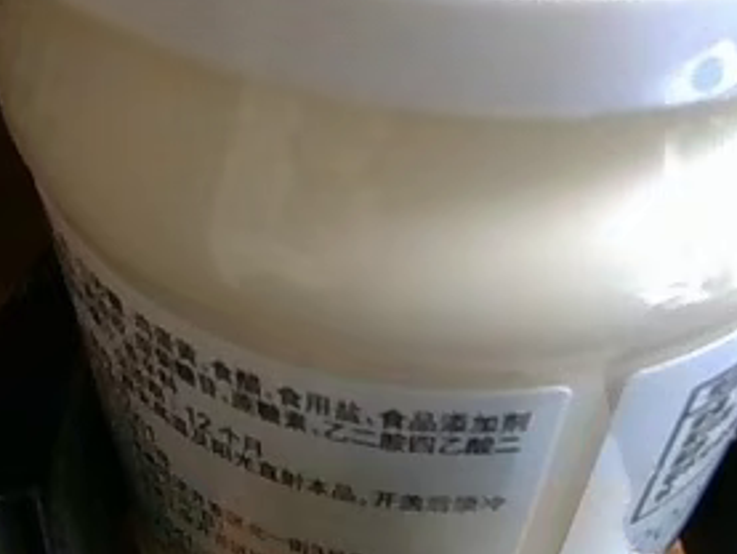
Please tell me the depth of pixel [365, 542] as seen from the camera. I need it in centimetres.
Roughly 6.9 centimetres from the viewpoint.
Please compare pixel [171, 518] and pixel [251, 259] and say which is nearer to the camera.
pixel [251, 259]
what is distance of pixel [690, 446] to the camera
I need it in centimetres.
It's 6.9 centimetres away.
Give me the range from the camera to pixel [301, 478]. I need it in centimetres.
I'd estimate 6.5 centimetres.
From the viewpoint of this shot, is pixel [206, 273] under 10 centimetres away?
Yes.
Distance between pixel [690, 446] and pixel [171, 518] please
I need it in centimetres.
About 3.7 centimetres, straight-line.
